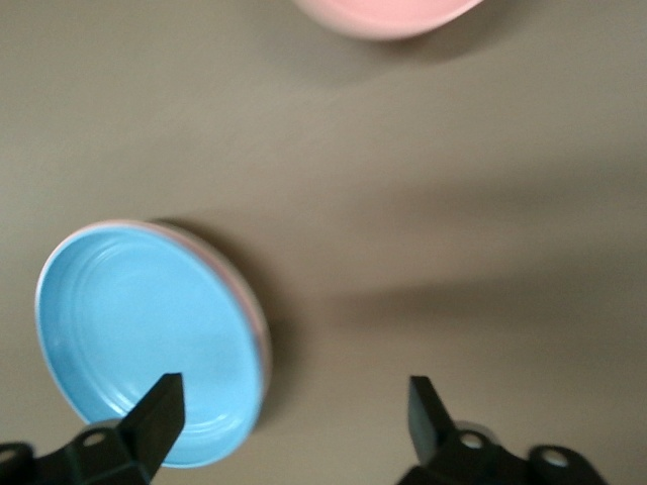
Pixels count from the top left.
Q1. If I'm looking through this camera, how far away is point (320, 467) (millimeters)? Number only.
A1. 333

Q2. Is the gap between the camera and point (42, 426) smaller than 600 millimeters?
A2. yes

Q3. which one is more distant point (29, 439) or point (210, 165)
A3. point (29, 439)

